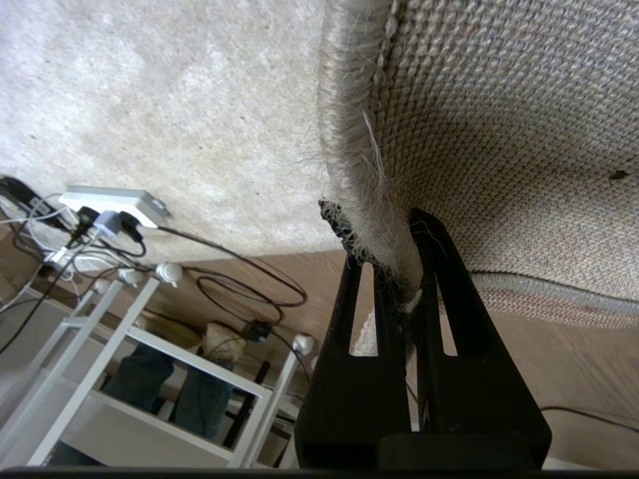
Input: how much further back is the white power strip at 114,199 compared to the point at 230,62
Answer in centimeters.
Output: 31.7
Input: Estimate the distance from the camera to the point at 510,257. Answer in centimeters.
Output: 17.4
Input: farther from camera: the point at 617,91 or the point at 74,330?
Output: point at 74,330
Input: What's nearer the camera in this picture, the point at 188,412 or the point at 182,84?
Output: point at 182,84
Input: The point at 230,62 to the white power strip at 114,199, how far? Answer in centimeters.
Output: 40.4
